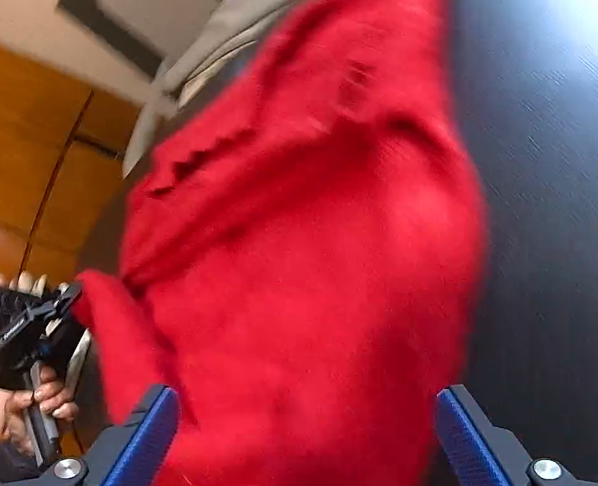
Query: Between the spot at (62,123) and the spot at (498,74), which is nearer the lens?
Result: The spot at (498,74).
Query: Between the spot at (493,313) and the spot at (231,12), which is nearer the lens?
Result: The spot at (493,313).
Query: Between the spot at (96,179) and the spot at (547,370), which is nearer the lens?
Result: The spot at (547,370).
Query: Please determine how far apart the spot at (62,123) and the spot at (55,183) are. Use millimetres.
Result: 280 mm.
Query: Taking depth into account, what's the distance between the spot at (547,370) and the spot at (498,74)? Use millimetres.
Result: 162 mm.
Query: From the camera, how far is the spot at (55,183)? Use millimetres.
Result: 1234 mm.
